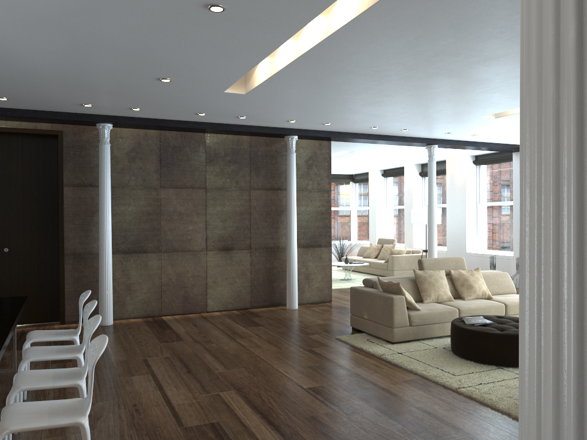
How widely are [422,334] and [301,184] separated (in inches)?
145

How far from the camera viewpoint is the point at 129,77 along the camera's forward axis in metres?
5.28

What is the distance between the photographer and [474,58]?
4706mm

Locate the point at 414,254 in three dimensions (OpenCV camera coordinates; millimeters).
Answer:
(3063, 866, 12902)

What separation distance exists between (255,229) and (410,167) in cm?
699

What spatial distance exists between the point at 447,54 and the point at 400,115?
8.99 feet

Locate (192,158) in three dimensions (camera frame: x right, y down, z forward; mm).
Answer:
(-1604, -973, 8106)

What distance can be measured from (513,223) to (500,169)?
4.79 ft

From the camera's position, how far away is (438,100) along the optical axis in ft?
21.0

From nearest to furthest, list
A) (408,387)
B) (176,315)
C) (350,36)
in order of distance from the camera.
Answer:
(350,36) → (408,387) → (176,315)

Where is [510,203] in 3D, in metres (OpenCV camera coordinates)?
(4.85, -0.38, 11.36)

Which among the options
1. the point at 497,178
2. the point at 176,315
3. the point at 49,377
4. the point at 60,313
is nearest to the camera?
the point at 49,377

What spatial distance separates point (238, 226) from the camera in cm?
842

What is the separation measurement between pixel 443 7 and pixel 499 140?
6856mm

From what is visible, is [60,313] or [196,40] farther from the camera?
[60,313]

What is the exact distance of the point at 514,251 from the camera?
35.6ft

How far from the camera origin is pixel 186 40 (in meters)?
4.19

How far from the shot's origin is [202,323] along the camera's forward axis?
7.39m

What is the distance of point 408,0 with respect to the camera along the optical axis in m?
3.45

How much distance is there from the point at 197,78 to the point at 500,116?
15.2 feet

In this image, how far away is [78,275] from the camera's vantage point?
24.4ft

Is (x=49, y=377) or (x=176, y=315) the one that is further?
(x=176, y=315)

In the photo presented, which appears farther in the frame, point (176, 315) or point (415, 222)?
point (415, 222)
